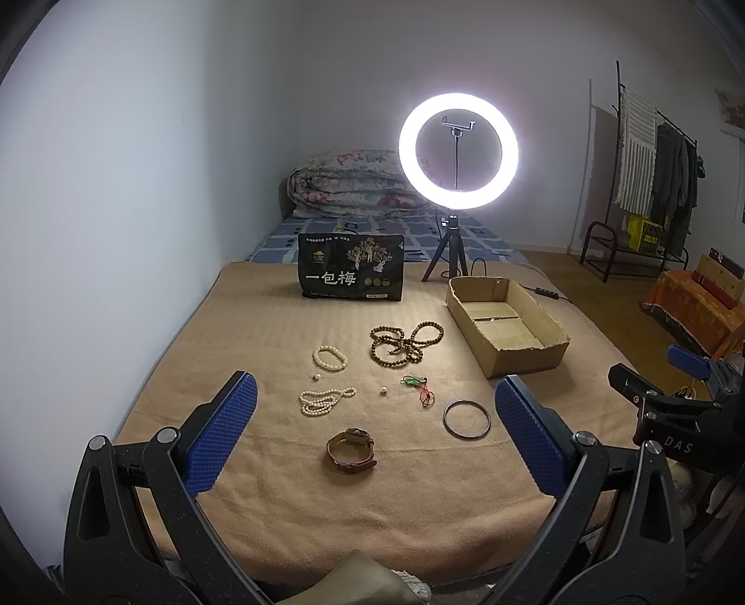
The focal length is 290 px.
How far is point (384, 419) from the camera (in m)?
0.374
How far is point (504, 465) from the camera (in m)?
0.297
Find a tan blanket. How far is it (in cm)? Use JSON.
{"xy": [443, 507], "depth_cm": 25.4}
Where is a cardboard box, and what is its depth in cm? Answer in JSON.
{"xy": [511, 334], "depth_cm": 53.8}
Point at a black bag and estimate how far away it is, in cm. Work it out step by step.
Location: (337, 265)
Opposite edges: (297, 264), (402, 267)
Size in the image = sqrt((402 - 297)^2 + (267 - 264)^2) = 105 px
Actual size: about 23.7 cm
Distance = focal length * actual size / size in the image = 290 * 23.7 / 105 = 65.5 cm
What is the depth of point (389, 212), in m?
1.391
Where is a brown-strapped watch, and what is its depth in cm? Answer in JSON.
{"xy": [355, 435], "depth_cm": 33.3}
